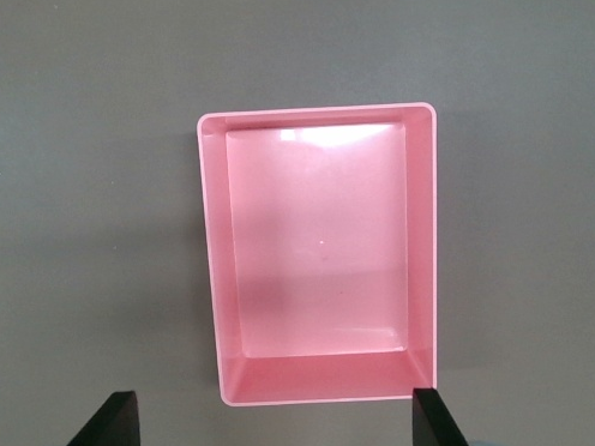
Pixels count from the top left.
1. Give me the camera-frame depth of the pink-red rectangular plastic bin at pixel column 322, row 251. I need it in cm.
Roughly 58.7 cm.
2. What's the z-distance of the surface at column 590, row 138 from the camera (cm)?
The surface at column 590, row 138 sits about 55.4 cm away.
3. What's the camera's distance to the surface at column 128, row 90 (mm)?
Looks like 560 mm.
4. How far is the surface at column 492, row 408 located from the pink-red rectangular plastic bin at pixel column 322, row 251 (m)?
That's roughly 0.318 m.
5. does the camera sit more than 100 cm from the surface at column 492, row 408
Nope
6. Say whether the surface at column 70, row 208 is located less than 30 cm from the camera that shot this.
Nope
